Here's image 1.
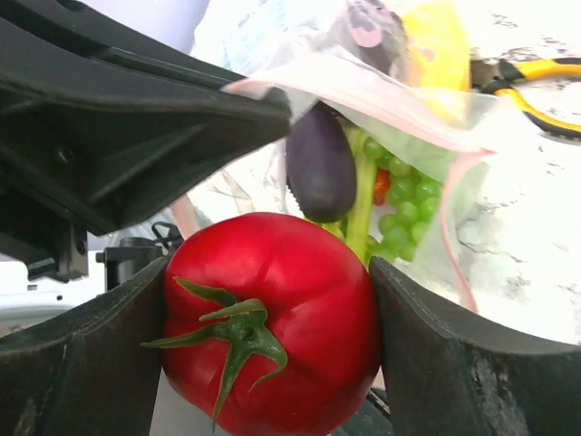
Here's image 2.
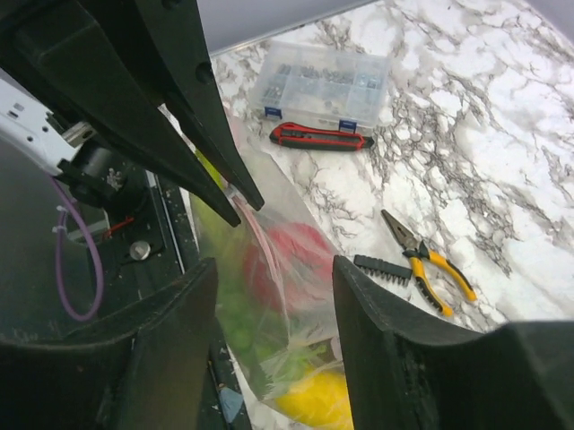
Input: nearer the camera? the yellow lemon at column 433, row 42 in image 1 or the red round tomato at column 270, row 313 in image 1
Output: The red round tomato.
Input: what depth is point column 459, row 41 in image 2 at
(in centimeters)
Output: Approximately 62.1 cm.
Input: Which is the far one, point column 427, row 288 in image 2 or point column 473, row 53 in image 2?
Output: Point column 473, row 53 in image 2.
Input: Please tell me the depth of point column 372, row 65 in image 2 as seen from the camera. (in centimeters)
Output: Approximately 57.0 cm.
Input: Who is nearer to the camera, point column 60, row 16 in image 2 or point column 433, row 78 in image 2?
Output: Point column 60, row 16 in image 2.
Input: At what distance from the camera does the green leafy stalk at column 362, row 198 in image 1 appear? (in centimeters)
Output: Approximately 26.9 cm.
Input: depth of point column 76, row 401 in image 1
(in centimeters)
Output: Approximately 7.4 cm.
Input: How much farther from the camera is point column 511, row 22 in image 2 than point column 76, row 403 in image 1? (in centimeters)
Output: 55.6 cm.
